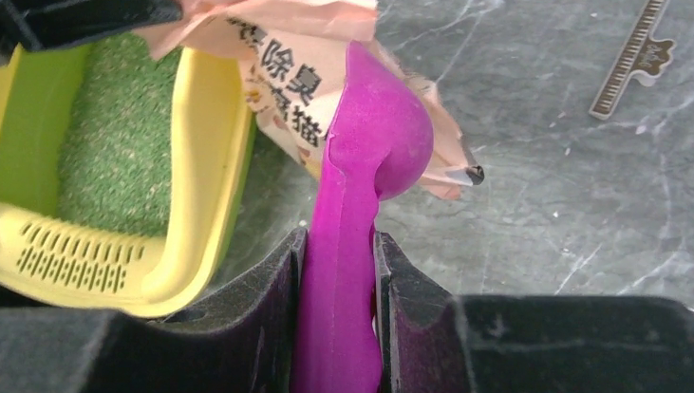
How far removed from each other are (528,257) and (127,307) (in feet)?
1.290

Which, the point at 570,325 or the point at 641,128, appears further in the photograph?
the point at 641,128

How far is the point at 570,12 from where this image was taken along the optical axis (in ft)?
1.426

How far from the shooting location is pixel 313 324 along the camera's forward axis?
110mm

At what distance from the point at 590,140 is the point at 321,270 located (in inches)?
15.78

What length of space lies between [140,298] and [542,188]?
16.06 inches

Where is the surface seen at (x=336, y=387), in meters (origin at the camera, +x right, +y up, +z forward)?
(-0.002, -0.045, 0.098)

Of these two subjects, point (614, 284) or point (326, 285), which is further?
point (614, 284)

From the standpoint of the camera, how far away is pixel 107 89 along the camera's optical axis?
50.7 centimetres

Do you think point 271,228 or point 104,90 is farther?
point 104,90

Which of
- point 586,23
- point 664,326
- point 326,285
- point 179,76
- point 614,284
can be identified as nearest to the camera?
point 664,326

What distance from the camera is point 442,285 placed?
1.398ft

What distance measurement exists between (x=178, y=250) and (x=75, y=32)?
7.62 inches

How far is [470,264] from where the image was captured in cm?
42.4

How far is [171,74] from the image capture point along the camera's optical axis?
49.2 centimetres

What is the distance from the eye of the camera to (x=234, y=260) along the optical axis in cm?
47.0

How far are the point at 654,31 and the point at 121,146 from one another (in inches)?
23.81

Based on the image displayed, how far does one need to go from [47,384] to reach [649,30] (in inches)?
21.15

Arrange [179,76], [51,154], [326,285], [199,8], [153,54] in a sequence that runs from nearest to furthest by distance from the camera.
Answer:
[326,285] < [199,8] < [153,54] < [179,76] < [51,154]

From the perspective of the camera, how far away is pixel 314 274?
0.400 feet

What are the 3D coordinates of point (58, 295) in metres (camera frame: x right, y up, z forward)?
(-0.278, -0.096, 0.403)

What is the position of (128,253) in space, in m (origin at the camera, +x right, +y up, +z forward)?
(-0.210, -0.055, 0.401)

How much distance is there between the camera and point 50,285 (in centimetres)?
40.3
